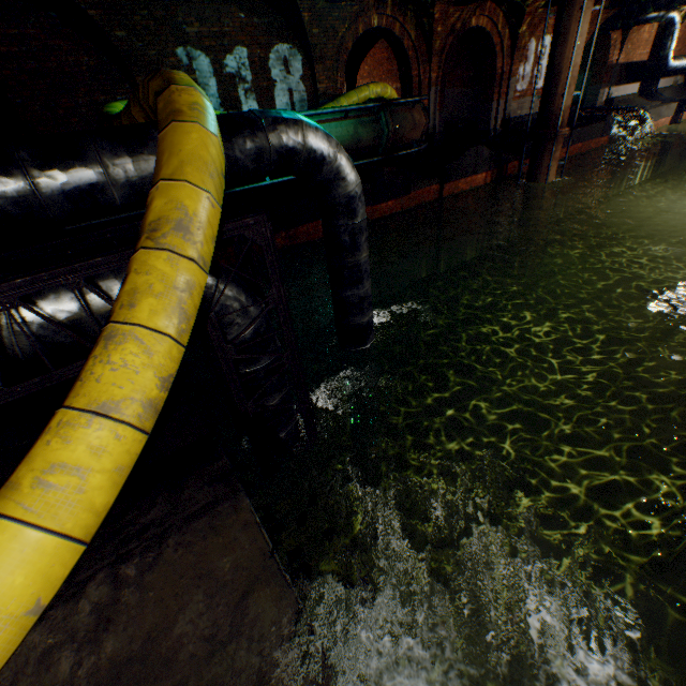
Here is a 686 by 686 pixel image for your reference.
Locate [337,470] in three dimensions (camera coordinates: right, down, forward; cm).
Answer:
(-14, 305, 823)

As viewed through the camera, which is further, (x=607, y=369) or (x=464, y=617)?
(x=607, y=369)

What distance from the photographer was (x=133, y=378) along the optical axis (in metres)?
1.65

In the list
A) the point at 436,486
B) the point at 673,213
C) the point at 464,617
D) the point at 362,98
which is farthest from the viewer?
the point at 673,213

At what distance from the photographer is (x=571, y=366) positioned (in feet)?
35.2

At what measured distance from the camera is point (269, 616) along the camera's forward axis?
5.66 feet

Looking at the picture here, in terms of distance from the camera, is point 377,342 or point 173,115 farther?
point 377,342

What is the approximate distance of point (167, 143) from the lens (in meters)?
2.17

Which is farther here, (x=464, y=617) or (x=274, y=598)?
(x=464, y=617)

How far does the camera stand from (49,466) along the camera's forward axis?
4.56ft

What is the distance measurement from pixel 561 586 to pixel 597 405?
203 inches

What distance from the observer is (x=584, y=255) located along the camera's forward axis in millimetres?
16750

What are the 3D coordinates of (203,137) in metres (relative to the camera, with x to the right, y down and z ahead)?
(-0.92, -1.34, 2.25)

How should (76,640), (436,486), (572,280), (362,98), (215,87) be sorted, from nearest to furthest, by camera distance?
(76,640) < (436,486) < (215,87) < (362,98) < (572,280)

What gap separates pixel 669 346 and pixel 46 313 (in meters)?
14.6

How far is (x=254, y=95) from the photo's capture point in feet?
32.6

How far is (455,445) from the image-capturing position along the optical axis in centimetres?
880

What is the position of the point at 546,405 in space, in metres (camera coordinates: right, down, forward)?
(5.53, 1.71, 9.34)

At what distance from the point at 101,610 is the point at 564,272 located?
18.4m

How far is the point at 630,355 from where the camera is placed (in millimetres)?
4789

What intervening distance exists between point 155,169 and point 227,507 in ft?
6.93

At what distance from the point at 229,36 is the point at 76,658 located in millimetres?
12230

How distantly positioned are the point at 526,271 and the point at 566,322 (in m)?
3.41
